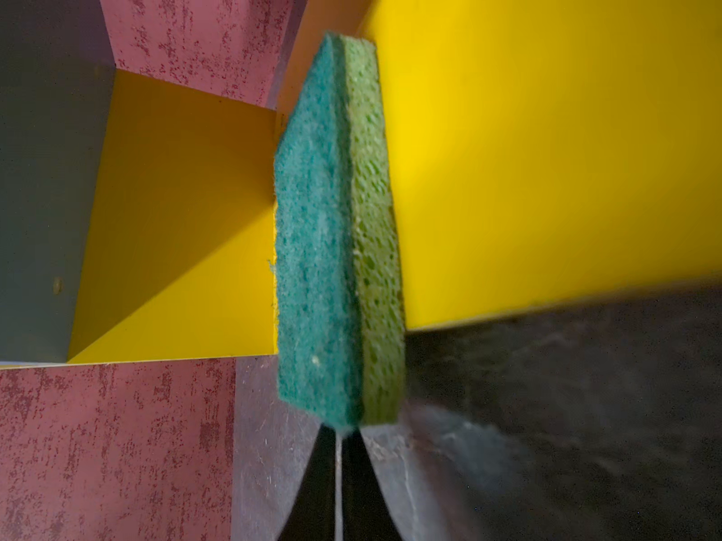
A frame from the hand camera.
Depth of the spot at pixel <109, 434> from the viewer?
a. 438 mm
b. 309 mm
a
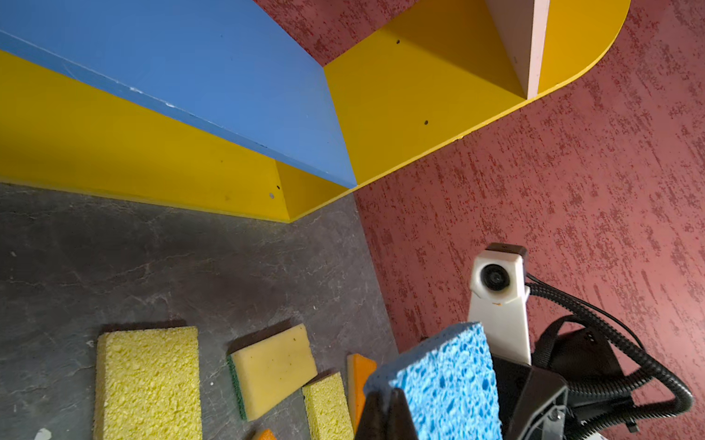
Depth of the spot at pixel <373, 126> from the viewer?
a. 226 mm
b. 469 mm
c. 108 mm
b
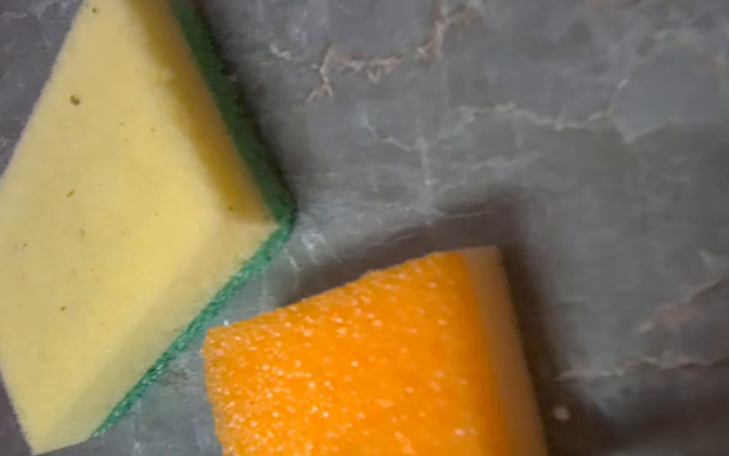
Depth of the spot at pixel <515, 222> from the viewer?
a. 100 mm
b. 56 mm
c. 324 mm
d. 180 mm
a
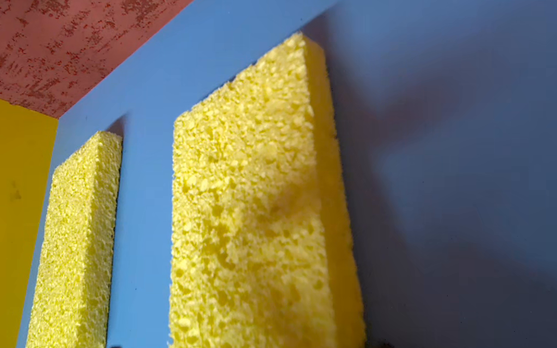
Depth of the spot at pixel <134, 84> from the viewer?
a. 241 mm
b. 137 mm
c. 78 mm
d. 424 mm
a
